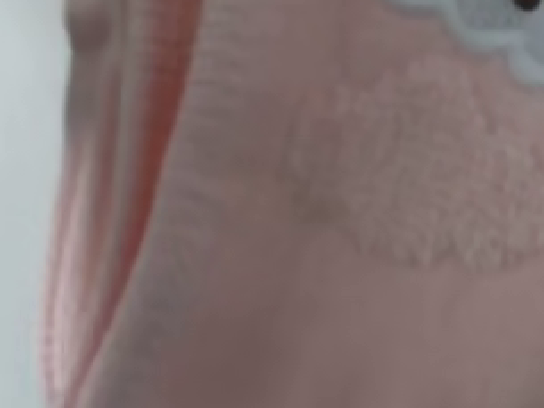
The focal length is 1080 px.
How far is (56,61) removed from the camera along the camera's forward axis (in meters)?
0.23

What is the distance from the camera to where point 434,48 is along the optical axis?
14.6 cm

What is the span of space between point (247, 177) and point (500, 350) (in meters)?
0.04

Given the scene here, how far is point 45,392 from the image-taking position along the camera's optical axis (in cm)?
24.3

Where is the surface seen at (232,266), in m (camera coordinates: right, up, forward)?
(-0.006, -0.009, 0.155)

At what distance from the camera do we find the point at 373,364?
0.15 m

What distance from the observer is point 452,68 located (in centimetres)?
14.6

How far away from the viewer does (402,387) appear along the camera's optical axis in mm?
154

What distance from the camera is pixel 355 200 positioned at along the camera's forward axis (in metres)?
0.15

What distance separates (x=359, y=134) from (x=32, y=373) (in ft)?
0.44

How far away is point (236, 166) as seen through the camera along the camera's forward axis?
0.15 meters

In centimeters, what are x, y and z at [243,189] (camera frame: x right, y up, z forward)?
(-0.4, 0.2, 15.3)

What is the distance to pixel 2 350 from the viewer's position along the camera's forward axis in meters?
0.26

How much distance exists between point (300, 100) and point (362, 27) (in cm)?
1.3

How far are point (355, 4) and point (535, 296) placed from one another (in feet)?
0.15

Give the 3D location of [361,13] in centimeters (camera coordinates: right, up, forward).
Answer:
(1.2, 2.6, 14.8)
